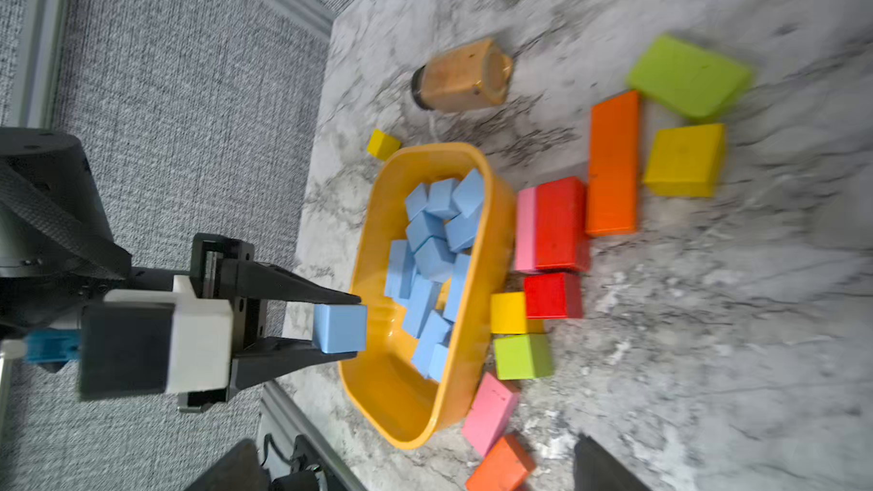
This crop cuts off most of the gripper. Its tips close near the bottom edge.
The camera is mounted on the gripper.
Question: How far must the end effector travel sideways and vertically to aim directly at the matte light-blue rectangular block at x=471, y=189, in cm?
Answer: right: 4.4; up: 2.7

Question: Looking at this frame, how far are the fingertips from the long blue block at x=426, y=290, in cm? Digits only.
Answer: 25.4

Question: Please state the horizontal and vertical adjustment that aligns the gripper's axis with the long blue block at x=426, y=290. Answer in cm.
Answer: right: 0.8; down: 7.9

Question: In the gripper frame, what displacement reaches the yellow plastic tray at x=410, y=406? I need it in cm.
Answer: left: 0.8; down: 17.7; forward: 18.3

